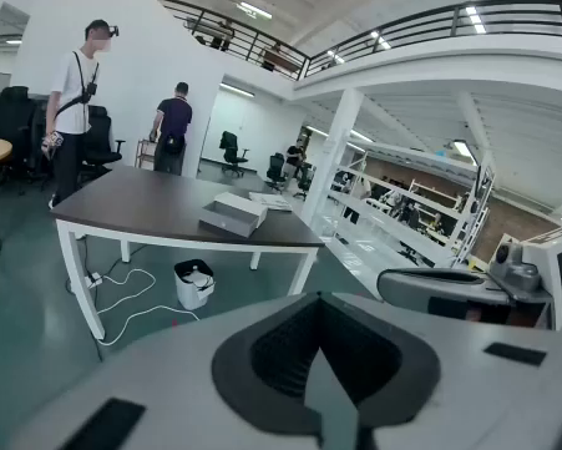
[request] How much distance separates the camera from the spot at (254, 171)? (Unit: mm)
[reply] Roughly 6134 mm.
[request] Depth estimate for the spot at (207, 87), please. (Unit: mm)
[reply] The spot at (207, 87) sits about 2586 mm away.
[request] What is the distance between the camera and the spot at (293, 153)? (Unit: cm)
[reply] 574.1 cm or so.
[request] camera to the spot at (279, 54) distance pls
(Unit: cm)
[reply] Close to 383.6 cm.
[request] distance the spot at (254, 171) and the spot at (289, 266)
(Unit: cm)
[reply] It's about 467.9 cm.
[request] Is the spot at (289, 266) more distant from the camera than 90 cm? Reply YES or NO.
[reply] YES
